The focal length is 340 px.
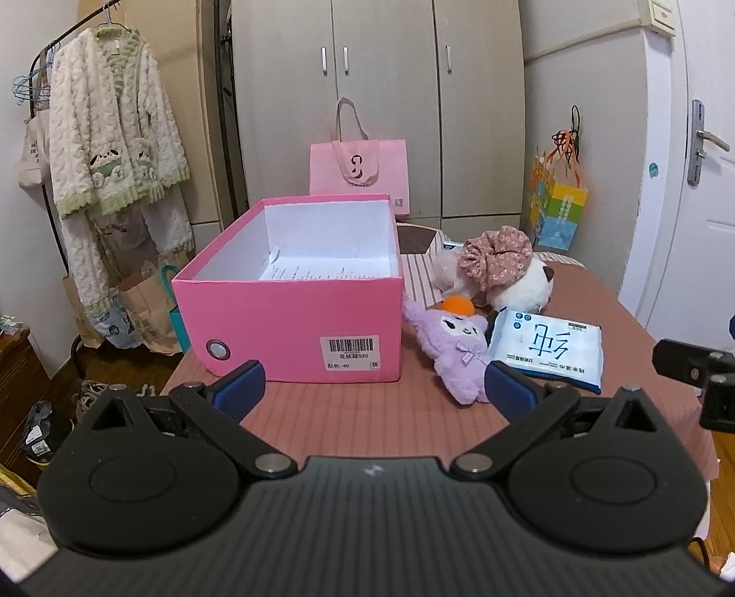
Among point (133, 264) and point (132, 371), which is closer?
point (132, 371)

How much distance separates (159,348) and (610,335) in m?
1.361

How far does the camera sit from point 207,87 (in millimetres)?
1073

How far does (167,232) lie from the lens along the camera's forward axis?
119.6 centimetres

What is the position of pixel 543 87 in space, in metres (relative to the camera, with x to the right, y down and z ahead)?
(0.630, -0.714, 0.984)

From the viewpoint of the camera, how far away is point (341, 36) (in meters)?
0.938

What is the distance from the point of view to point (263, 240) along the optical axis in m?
0.525

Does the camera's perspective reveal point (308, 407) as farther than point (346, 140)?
No

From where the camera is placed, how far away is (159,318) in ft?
3.518

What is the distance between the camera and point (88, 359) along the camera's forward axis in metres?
1.237

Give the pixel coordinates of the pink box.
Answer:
(294, 322)

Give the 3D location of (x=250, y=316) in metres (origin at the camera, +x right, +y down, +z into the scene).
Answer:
(-0.102, 0.028, 0.279)

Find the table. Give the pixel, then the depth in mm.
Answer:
(368, 423), 273 mm

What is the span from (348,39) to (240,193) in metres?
0.706

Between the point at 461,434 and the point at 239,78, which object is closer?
the point at 461,434

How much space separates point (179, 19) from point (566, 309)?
61.76 inches

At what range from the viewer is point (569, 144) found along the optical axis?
2.686 ft

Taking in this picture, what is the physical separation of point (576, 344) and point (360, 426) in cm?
23.5

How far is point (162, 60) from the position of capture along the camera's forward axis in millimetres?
959
